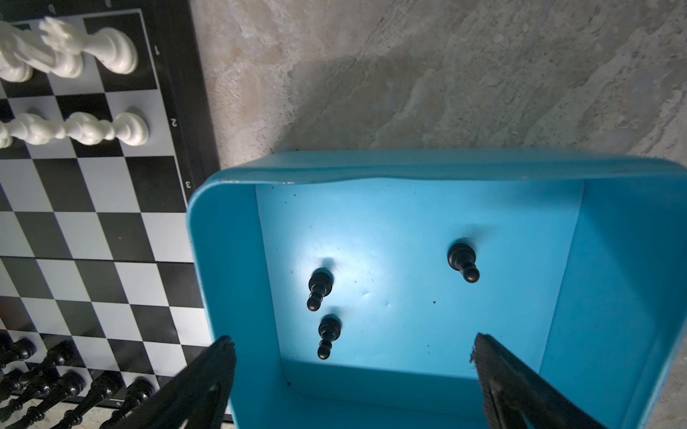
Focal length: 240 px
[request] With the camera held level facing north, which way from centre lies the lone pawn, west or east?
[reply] east
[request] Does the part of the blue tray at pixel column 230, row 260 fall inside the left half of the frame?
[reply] yes
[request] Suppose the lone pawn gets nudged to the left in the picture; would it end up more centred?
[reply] yes
